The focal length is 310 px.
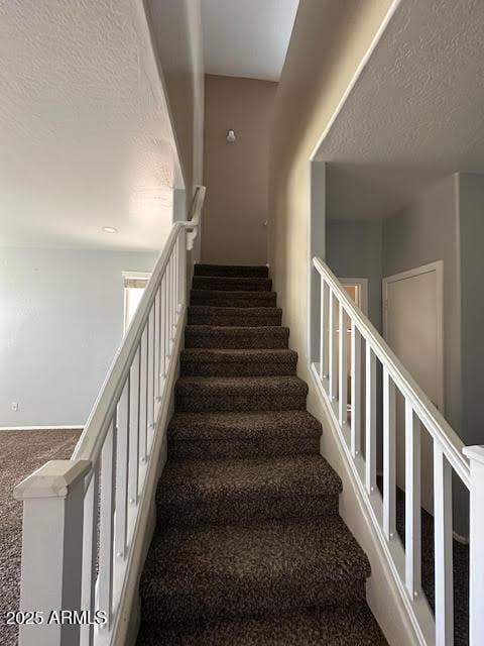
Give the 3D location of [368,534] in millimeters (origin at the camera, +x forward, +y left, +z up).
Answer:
(1299, -538, -898)

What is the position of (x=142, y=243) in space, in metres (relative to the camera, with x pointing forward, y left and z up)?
(4.21, 1.37, 1.09)

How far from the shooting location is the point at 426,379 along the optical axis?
246 centimetres

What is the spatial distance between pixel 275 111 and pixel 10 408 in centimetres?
501

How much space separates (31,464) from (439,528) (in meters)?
3.37

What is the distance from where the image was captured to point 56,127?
181 cm

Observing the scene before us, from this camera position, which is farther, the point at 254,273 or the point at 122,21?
the point at 254,273

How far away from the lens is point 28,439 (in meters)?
3.69

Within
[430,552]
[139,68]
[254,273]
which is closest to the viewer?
[139,68]

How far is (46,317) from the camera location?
14.2ft

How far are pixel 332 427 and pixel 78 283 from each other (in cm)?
414

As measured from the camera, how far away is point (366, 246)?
10.2 feet

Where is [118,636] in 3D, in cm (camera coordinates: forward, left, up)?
(93, 37, -95)

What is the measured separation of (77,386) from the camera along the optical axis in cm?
433

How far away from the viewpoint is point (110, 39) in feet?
3.96

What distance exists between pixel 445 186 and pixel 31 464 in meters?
4.32

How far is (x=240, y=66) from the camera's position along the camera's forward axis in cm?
466

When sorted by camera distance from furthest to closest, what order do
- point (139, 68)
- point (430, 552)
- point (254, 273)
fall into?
1. point (254, 273)
2. point (430, 552)
3. point (139, 68)

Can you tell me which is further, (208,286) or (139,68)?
(208,286)

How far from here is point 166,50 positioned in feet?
5.12

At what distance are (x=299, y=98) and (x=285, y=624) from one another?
311cm

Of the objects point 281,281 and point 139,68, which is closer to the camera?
point 139,68

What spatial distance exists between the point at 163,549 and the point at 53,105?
7.33 feet
